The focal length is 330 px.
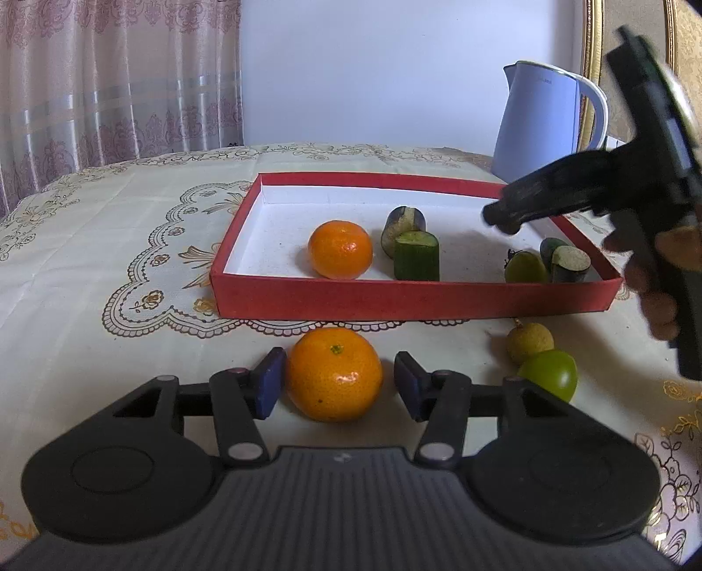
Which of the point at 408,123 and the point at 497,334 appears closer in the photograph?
the point at 497,334

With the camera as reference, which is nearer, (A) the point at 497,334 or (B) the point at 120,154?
(A) the point at 497,334

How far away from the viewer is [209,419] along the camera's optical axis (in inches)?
5.19

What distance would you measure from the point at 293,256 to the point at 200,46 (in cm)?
114.2

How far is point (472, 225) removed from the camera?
0.33 metres

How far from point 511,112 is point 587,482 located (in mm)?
591

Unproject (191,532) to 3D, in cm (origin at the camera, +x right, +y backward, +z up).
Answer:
(-2.4, -3.6, -4.0)

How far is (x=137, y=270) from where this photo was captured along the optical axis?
0.763 ft

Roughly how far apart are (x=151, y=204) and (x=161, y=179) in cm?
10.6

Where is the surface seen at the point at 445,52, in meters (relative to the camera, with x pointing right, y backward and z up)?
(0.348, -0.871, 0.757)

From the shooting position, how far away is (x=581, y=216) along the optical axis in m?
0.41

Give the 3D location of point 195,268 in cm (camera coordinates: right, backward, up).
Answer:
(-11.5, -23.9, 0.8)

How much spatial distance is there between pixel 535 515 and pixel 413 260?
0.19 metres

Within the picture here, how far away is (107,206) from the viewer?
1.125ft

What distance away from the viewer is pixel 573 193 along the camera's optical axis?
145 millimetres

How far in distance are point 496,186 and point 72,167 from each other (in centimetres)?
92.4

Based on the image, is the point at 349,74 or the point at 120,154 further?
the point at 349,74

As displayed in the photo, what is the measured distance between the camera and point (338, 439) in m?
0.13

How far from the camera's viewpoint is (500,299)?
19.4cm

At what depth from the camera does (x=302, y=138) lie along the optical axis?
118.3 centimetres

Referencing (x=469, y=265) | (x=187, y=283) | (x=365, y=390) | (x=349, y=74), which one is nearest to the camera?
(x=365, y=390)

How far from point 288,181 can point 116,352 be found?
23.9 cm

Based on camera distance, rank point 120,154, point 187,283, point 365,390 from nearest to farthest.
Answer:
point 365,390, point 187,283, point 120,154
